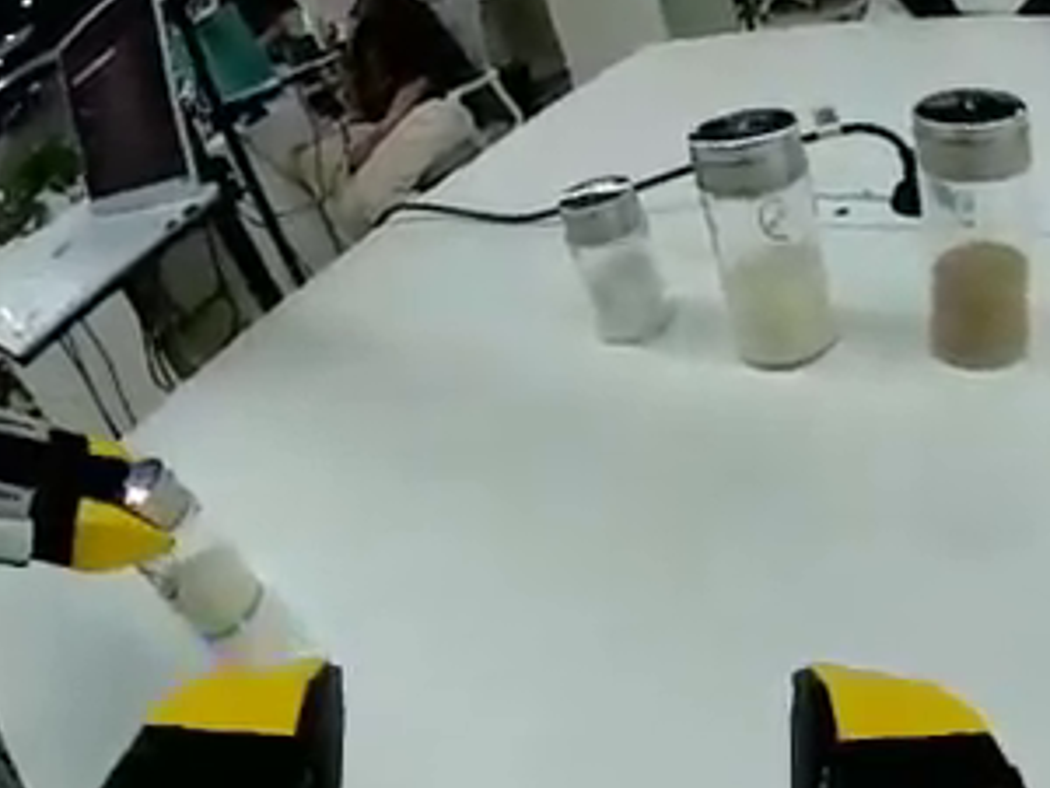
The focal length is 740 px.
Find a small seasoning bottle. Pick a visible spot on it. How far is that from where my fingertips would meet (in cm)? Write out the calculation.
Where the fingertips would meet: pixel (626, 642), depth ≈ 12.8 cm
Small seasoning bottle: pixel (600, 211), depth ≈ 38.7 cm
Ahead = object depth - fingertip depth = 38.7 - 12.8 = 25.9 cm
Right of the fingertips ≈ 0.7 cm
Down from the fingertips ≈ -12.4 cm
Distance = √(ahead² + right² + down²) = √(25.9² + 0.7² + (-12.4)²) = 28.7 cm
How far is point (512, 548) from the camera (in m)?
0.322
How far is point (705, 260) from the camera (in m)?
0.485
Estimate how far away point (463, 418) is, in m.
0.420
